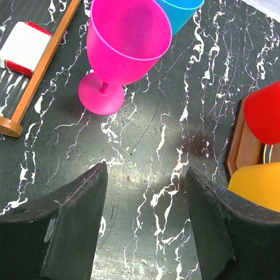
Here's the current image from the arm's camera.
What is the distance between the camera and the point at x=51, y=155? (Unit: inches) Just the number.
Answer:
12.8
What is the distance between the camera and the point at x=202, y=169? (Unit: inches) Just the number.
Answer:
15.8
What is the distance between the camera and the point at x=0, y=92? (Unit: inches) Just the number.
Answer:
12.6
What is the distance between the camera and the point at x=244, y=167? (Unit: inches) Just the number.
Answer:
10.9
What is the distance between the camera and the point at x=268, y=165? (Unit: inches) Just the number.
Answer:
9.9
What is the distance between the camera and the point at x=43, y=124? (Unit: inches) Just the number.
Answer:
13.0
